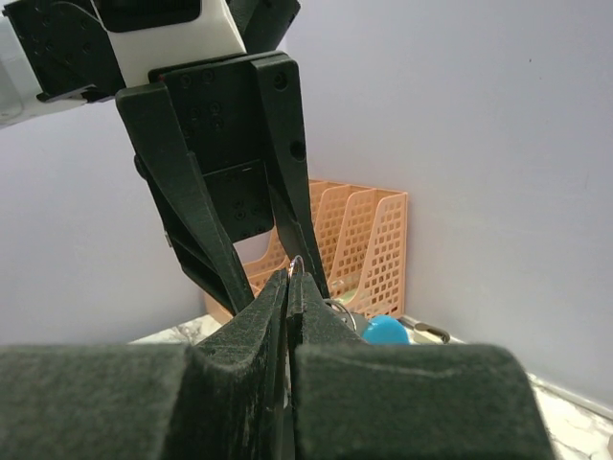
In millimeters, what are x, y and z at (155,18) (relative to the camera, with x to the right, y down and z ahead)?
(-66, -93, 162)

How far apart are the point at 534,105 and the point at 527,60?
0.217ft

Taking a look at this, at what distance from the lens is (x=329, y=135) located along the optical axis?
908mm

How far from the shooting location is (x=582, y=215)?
20.93 inches

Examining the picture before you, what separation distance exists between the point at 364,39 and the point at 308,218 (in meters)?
0.71

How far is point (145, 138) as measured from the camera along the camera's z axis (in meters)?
0.16

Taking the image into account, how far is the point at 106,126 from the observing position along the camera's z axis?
70.7 centimetres

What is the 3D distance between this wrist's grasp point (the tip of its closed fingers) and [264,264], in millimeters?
821

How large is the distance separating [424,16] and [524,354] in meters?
0.61

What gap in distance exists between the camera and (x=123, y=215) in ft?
2.48

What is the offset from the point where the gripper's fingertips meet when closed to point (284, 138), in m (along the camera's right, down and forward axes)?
(-0.004, -0.063, 0.030)

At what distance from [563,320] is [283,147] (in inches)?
23.58

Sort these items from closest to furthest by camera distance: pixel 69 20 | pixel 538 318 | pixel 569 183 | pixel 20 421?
pixel 20 421 < pixel 69 20 < pixel 569 183 < pixel 538 318

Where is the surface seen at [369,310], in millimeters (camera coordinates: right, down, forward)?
(122, 158, 756)

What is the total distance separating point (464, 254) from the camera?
27.27 inches

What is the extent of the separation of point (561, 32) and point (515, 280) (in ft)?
1.22

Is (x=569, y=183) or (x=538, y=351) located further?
(x=538, y=351)

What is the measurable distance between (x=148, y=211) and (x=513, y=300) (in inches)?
28.22

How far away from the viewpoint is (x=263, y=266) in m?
0.96

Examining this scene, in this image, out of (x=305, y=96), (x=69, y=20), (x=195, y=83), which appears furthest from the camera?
(x=305, y=96)

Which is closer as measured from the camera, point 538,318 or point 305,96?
point 538,318

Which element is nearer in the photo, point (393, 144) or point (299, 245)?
point (299, 245)

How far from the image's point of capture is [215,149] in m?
0.19

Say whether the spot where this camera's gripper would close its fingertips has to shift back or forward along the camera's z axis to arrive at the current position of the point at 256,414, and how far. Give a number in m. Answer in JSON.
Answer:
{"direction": "back", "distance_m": 0.093}

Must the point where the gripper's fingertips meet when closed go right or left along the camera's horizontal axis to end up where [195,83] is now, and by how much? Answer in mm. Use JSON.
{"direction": "left", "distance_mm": 45}

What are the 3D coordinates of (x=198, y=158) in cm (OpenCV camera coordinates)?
(-5.5, -3.7, 19.0)

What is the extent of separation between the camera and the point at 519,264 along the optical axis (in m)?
0.62
